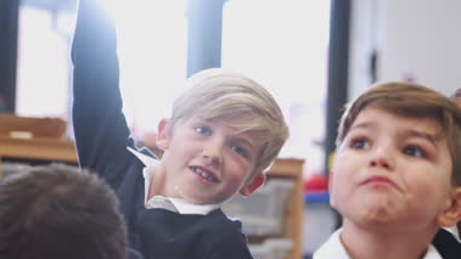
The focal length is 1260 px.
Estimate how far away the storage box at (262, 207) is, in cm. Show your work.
Edge pixels: (222, 207), (286, 207)
Actual size ≈ 16.6 cm
Size in the image = 286 - 222 = 64 px
Distance from the camera = focal length * actual size / size in the image = 1260 * 16.6 / 64 = 326.8 cm
